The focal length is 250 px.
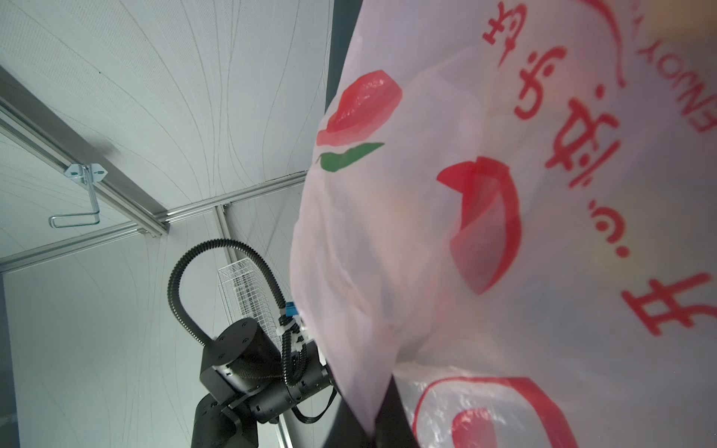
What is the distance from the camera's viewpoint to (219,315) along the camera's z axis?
0.786m

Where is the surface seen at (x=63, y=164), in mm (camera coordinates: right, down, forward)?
(-580, -101, 490)

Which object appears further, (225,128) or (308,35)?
(225,128)

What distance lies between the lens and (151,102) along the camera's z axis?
1.697ft

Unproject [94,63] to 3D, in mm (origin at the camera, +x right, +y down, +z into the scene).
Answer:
(-446, -245, 420)

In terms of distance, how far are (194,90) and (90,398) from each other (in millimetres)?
805

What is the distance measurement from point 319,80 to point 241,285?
61.8 cm

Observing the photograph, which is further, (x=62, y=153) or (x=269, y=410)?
(x=62, y=153)

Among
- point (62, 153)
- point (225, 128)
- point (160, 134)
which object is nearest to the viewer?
point (62, 153)

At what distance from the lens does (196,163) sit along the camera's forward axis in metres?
0.717

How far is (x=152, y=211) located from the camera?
0.794 meters

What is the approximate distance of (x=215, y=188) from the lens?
847 mm

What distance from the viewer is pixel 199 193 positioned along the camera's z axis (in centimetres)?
83.3

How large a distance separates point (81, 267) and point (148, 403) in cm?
42.7

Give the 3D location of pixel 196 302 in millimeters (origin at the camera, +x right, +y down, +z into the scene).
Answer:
(-513, 238, 785)

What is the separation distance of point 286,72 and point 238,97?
12.8 centimetres

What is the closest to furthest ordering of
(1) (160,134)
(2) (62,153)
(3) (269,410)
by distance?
(3) (269,410)
(2) (62,153)
(1) (160,134)

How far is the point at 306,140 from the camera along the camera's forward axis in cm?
86.2

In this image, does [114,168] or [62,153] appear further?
[114,168]

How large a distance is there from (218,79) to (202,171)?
30.7cm

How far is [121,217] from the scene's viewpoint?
2.489 feet

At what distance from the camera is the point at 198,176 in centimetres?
76.3

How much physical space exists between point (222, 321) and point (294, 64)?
2.365ft
